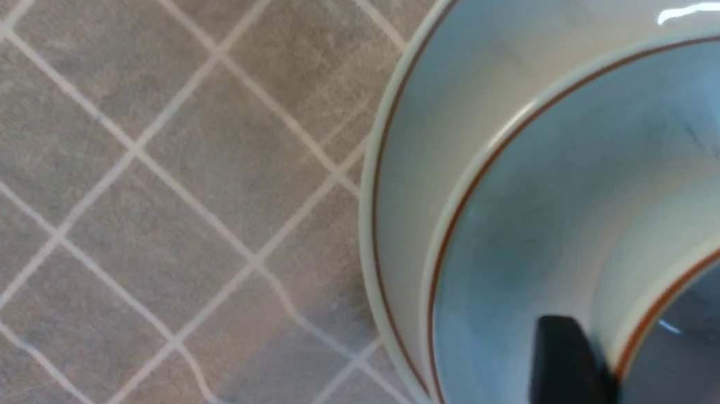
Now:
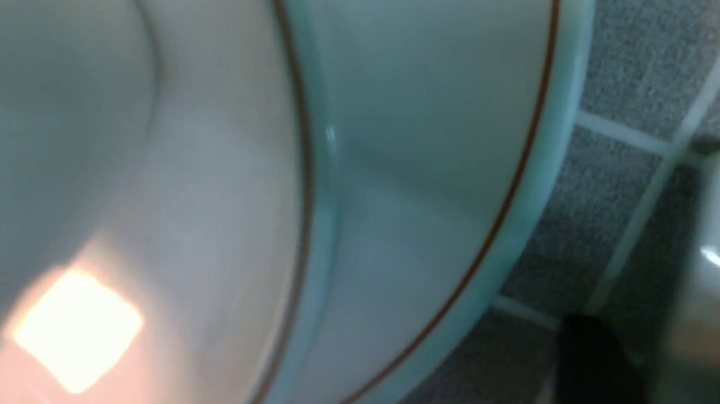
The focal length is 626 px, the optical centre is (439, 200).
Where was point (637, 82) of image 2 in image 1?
out of view
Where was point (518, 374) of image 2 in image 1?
out of view
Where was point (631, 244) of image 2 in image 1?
out of view
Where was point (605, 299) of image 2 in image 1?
out of view
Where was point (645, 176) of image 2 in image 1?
out of view
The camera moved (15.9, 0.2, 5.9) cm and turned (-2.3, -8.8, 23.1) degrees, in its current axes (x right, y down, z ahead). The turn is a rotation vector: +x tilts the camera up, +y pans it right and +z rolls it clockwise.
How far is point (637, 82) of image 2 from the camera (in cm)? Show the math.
Same point in image 1: out of view, so can't triangulate
Estimated depth ~ 10.6 cm
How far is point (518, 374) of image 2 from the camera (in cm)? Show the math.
Same point in image 1: out of view, so can't triangulate
Estimated depth ~ 12.5 cm
